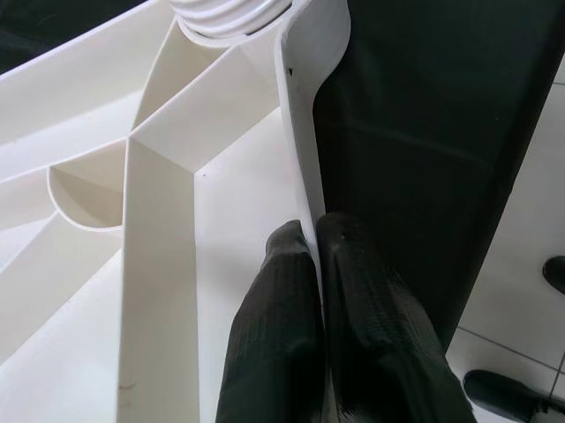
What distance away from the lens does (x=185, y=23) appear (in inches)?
4.97

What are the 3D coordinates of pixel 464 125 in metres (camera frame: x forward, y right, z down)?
(0.112, 0.056, -0.027)

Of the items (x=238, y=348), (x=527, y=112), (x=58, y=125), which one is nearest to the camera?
(x=238, y=348)

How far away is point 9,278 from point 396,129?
167mm

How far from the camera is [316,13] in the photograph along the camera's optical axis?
115 mm

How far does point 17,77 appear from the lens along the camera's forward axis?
0.625 feet

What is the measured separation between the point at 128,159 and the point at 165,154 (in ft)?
0.06

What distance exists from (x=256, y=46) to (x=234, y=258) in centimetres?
7.4

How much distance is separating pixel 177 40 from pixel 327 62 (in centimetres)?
6.3

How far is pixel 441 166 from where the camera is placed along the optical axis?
0.11 metres

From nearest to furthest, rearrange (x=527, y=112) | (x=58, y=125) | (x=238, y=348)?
(x=238, y=348) < (x=527, y=112) < (x=58, y=125)

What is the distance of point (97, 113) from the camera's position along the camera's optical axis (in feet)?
0.64

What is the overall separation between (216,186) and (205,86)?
0.04 m

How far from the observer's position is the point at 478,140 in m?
0.11

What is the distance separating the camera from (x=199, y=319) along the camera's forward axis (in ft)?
0.42

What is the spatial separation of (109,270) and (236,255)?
0.07 meters

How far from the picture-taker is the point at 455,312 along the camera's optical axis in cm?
9.7

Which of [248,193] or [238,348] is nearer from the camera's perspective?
[238,348]

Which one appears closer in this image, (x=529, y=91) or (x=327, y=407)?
(x=327, y=407)

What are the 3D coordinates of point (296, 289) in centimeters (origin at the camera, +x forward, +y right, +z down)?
(6.5, 0.2, 1.4)

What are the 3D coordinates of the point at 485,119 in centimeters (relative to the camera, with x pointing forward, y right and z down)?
(11.0, 6.2, -2.8)

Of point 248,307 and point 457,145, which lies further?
point 457,145

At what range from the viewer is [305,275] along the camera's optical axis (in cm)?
6.9
